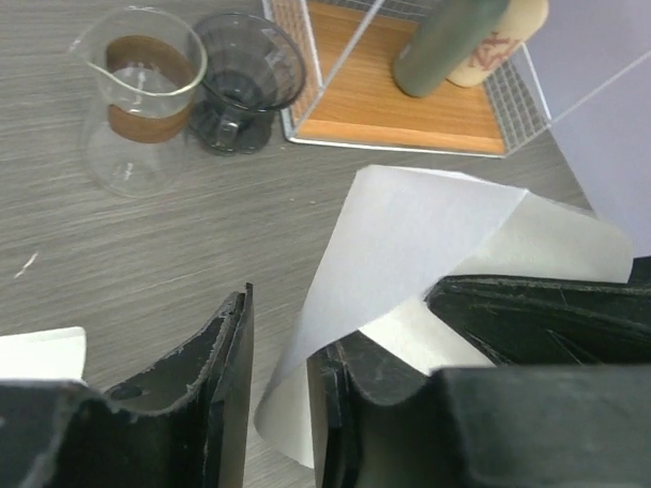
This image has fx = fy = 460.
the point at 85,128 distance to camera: 39 centimeters
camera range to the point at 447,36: 49 centimeters
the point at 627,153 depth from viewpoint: 63 centimeters
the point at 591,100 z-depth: 65 centimeters
